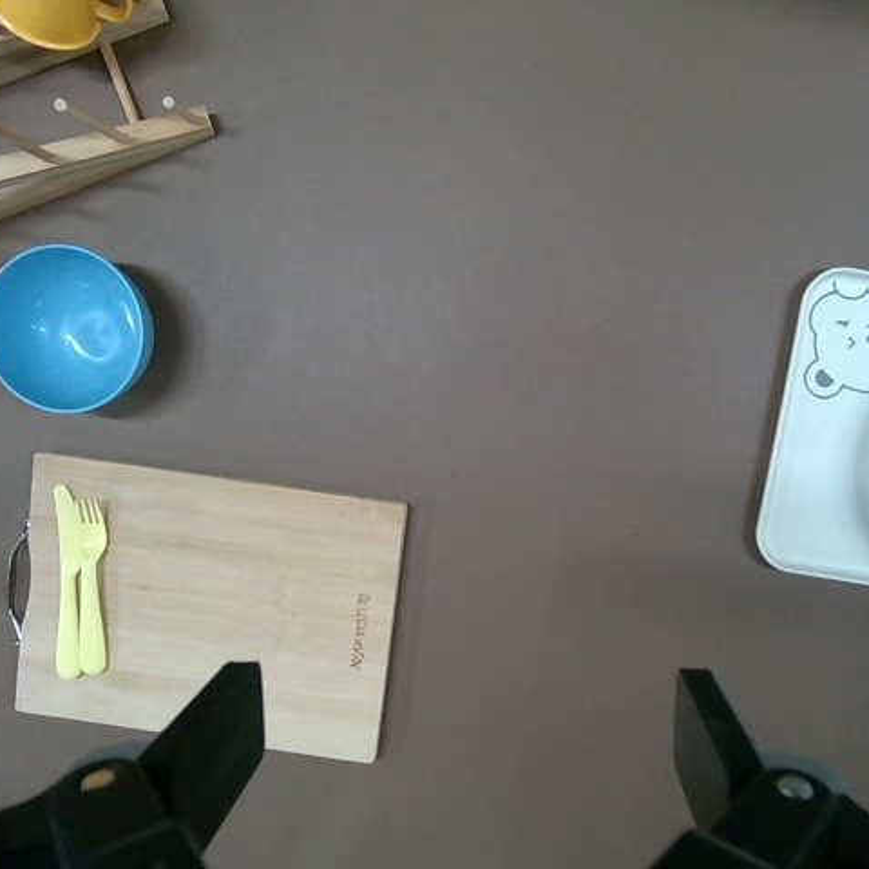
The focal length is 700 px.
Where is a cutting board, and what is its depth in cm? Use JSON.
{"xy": [221, 571], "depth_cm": 61.5}
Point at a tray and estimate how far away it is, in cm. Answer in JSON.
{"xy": [837, 516], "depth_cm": 61.1}
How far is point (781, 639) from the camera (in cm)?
62.4
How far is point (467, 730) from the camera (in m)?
0.635
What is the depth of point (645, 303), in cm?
60.4
